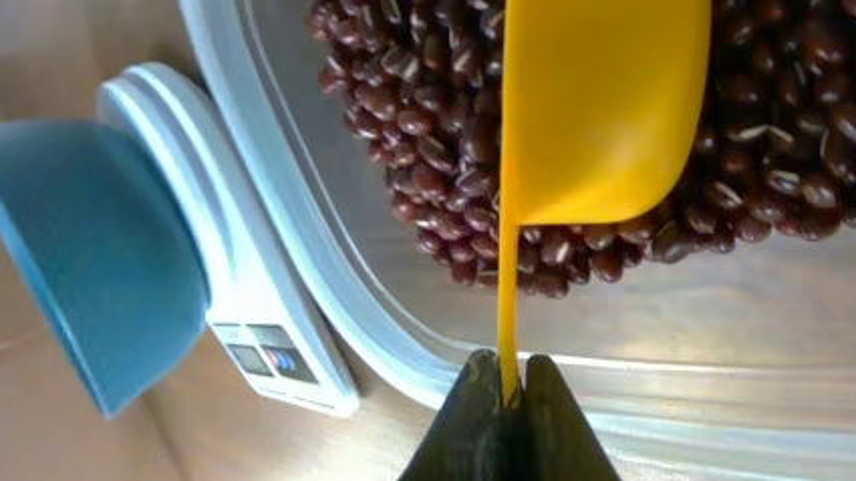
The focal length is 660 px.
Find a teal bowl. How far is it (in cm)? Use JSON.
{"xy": [73, 190], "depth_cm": 29.7}
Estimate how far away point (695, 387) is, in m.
0.183
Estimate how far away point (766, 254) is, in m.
0.153
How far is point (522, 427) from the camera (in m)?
0.074
